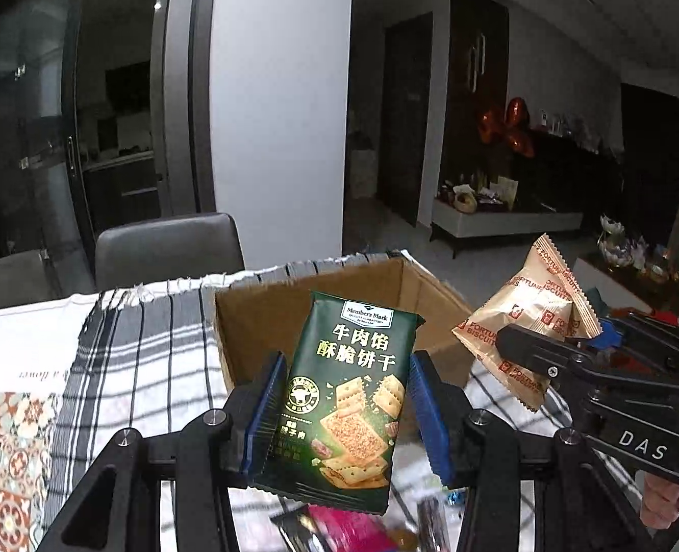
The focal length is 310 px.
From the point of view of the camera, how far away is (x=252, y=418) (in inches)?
3.09

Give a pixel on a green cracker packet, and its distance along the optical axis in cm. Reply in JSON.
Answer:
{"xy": [350, 396], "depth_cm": 10.7}

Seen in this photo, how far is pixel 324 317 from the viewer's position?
126 mm

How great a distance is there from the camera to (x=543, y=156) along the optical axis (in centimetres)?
243.0

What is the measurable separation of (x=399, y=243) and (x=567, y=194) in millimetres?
2075

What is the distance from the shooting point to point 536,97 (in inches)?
89.14

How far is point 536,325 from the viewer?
13.5cm

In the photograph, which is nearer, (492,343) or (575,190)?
(492,343)

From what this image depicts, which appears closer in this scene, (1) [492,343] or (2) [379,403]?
(2) [379,403]

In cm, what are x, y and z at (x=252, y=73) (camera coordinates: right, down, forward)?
(-36.2, -83.1, 106.0)

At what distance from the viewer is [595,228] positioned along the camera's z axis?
9.682 ft

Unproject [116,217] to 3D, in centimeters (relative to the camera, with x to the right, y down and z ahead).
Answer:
(-240.9, -62.8, 271.7)

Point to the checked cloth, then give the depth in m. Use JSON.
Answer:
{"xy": [145, 340], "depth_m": 0.446}

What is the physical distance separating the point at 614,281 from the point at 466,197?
1.28 m

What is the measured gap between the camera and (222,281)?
61.5 centimetres

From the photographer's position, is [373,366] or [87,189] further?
[87,189]

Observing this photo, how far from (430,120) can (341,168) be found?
1520mm

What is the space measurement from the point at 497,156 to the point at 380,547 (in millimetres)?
2878

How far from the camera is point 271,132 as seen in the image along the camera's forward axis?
121.8 cm
